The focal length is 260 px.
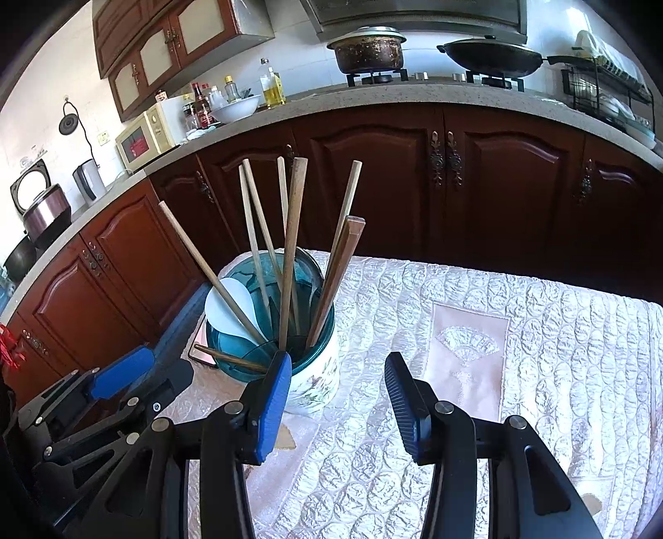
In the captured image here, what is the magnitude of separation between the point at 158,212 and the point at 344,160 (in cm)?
91.3

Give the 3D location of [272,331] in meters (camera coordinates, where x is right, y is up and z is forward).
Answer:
(-0.065, -0.038, 0.263)

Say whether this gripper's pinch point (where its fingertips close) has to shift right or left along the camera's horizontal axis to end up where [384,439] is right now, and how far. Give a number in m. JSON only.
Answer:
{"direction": "right", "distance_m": 0.050}

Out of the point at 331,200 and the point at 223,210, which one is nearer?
the point at 331,200

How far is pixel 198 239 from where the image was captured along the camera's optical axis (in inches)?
41.91

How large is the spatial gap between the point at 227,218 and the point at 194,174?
22.9 centimetres

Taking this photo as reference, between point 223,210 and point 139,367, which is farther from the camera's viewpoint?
point 223,210

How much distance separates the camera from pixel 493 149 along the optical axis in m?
0.46

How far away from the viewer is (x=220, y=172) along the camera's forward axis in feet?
2.48

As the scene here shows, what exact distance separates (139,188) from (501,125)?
1332mm

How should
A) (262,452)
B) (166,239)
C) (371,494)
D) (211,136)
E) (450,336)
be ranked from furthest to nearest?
(166,239)
(211,136)
(450,336)
(371,494)
(262,452)

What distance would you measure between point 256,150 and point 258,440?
0.80m

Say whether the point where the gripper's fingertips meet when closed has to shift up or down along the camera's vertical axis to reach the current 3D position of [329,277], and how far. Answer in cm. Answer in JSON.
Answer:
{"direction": "up", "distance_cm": 4.7}

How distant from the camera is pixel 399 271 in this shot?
1.060ft

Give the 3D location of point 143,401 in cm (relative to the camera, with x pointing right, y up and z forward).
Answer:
(-9.4, -5.2, 9.1)

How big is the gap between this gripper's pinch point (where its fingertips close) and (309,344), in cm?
7.5

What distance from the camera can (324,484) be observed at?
0.20 metres

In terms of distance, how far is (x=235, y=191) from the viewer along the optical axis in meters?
0.81

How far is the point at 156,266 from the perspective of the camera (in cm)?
100.1

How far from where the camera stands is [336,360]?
0.24 m

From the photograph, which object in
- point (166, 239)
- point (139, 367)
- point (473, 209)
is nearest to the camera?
point (139, 367)

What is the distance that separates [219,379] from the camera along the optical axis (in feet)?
1.03

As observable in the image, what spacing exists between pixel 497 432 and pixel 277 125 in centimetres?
76.3

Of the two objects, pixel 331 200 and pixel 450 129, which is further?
pixel 331 200

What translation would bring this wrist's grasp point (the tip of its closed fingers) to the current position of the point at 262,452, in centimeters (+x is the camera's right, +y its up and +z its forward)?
(-2.3, -1.0, -6.5)

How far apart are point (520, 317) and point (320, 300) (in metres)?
0.25

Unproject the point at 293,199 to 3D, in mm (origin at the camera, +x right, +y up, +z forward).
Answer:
(-24, 58, 146)
